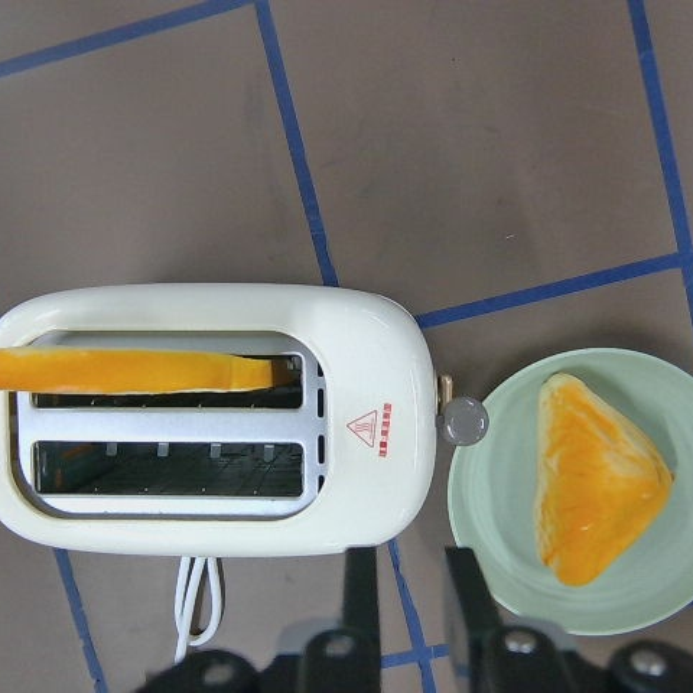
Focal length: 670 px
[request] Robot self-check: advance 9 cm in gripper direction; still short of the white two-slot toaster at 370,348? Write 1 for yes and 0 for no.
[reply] 1
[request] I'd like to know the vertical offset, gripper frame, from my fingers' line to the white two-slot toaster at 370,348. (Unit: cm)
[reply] Up: 4.4 cm
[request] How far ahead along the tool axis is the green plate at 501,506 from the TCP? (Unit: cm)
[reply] Approx. 31.1 cm
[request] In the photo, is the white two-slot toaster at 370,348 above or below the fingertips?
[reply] Above
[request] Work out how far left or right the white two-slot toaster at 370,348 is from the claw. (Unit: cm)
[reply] Left: 0.8 cm
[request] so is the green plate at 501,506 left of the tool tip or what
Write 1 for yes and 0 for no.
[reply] 0
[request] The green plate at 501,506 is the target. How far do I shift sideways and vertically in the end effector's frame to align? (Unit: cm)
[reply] Right: 8.8 cm and down: 8.5 cm
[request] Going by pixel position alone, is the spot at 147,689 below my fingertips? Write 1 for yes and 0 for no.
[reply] 1
